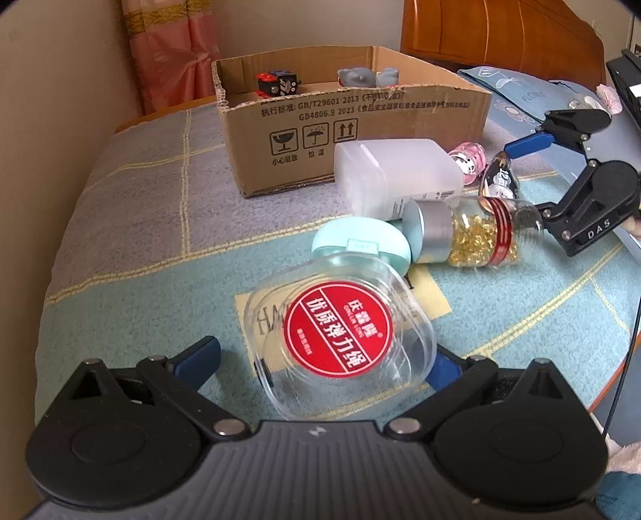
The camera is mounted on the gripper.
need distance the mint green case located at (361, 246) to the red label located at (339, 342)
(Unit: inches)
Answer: That's roughly 2.7 in.
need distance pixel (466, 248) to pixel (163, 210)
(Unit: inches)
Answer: That's roughly 9.0 in.
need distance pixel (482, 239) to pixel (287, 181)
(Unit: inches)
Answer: That's roughly 5.8 in.
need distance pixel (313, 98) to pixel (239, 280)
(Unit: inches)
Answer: That's roughly 5.2 in.
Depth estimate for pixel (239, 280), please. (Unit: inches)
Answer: The depth is 7.1 in.
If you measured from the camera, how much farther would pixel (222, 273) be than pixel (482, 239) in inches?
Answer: Pixel (222, 273) is farther by 1.0 in.
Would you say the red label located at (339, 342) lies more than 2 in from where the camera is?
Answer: Yep.
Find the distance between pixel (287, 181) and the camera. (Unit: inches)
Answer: Maybe 8.9 in.
